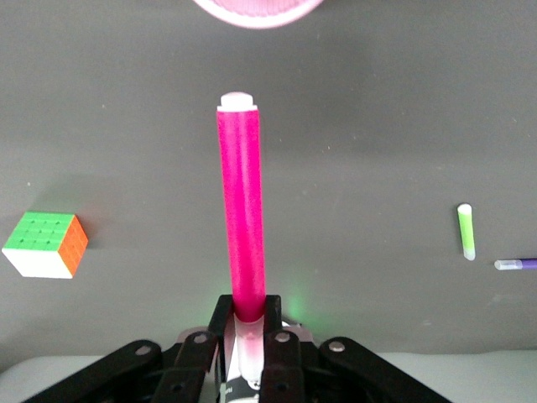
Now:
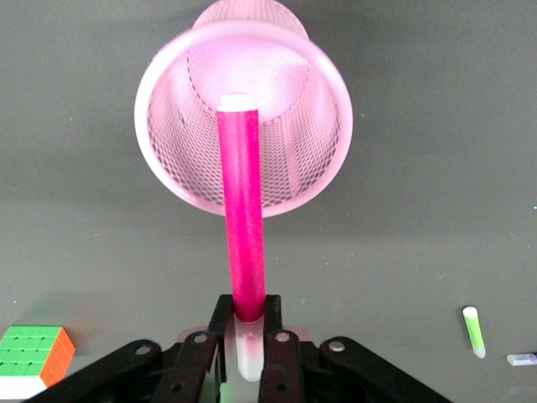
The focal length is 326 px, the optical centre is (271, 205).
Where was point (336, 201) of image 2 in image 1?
[341, 72]
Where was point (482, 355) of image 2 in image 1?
[472, 257]
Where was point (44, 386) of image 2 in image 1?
[63, 264]
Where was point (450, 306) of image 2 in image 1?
[446, 203]
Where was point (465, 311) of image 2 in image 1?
[460, 209]
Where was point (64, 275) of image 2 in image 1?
[73, 155]
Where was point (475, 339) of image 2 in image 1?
[466, 240]
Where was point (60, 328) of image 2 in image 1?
[73, 216]
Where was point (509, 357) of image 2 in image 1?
[497, 262]
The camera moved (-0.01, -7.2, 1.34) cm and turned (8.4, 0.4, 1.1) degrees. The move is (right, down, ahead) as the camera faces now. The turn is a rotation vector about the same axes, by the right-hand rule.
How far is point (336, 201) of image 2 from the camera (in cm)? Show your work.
Match in image 1: (341, 72)
Lens distortion: small
Corrected for the turn = (341, 72) rotated by (-8.4, -0.4, -1.1) degrees = (333, 124)
Parallax in y = 124 - 201 = -77 px
Pixels from centre = 124 - 205 = -81 px
Depth = (focal length · move down - pixels from centre · move ahead) / parallax = (326 · (-7.2) - (-81) · 1.34) / (-77) = (-2347.2 - (-108.54)) / (-77) = -2238.66 / (-77) = 29.1 cm
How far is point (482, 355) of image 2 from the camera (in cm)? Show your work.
Match in image 1: (472, 257)
Lens distortion: small
Corrected for the turn = (472, 257) rotated by (-8.4, -0.4, -1.1) degrees = (477, 303)
Parallax in y = 303 - 355 = -52 px
Pixels from centre = 303 - 205 = 98 px
Depth = (focal length · move down - pixels from centre · move ahead) / parallax = (326 · (-7.2) - 98 · 1.34) / (-52) = (-2347.2 - 131.32) / (-52) = -2478.52 / (-52) = 47.7 cm
